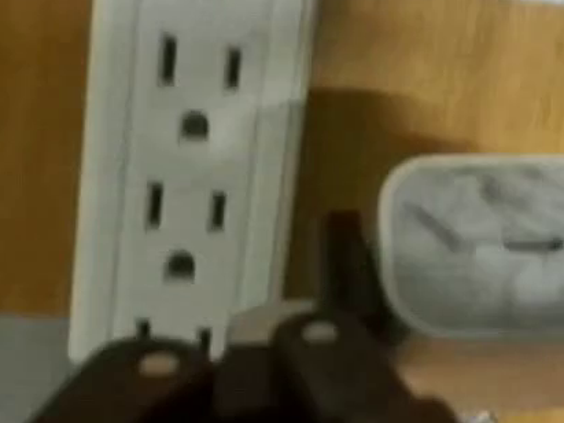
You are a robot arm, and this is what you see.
<question>how far away is the power strip near [194, 147] from the camera in this shot
Tell me briefly.</question>
<answer>Around 0.205 m.</answer>
<question>Camera-to-point at [222, 206] range? Answer in a sentence.</question>
<answer>That's 0.207 m.</answer>
<question>What's the camera's distance to the point at [113, 268]? Tell me briefly.</question>
<answer>About 0.208 m from the camera.</answer>
<question>The point at [437, 256] — depth? Tell me briefly.</question>
<answer>About 0.143 m.</answer>
<question>Camera distance of the point at [454, 371]? Tell me briefly.</question>
<answer>Somewhere near 0.150 m.</answer>
<question>What's the depth to the point at [173, 143]? Tell me briefly.</question>
<answer>About 0.204 m from the camera.</answer>
<question>Who is nearer to the camera, the point at [239, 386] or the point at [176, 7]? Tell me briefly.</question>
<answer>Closer: the point at [239, 386]</answer>
<question>Estimate the distance that separates the point at [113, 268] and the point at [454, 371]. Tell me briefly.</question>
<answer>Close to 0.084 m.</answer>
